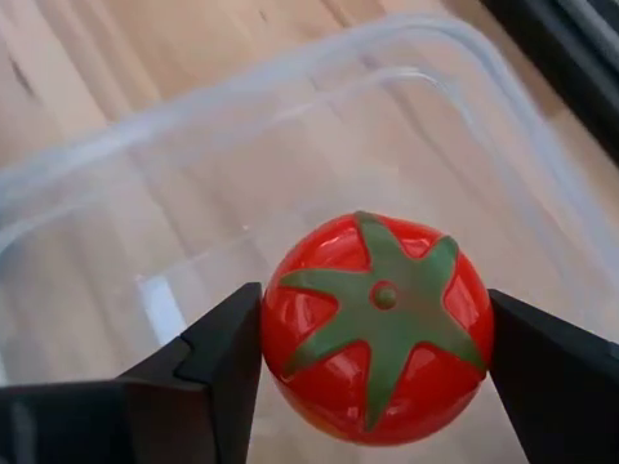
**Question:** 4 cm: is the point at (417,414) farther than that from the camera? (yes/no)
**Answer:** yes

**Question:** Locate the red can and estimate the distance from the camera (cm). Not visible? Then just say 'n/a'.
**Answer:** n/a

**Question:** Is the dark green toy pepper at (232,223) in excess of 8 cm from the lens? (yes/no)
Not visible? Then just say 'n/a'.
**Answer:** n/a

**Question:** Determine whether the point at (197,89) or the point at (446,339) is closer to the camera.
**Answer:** point at (446,339)

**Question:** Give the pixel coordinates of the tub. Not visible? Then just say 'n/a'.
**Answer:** (80,259)

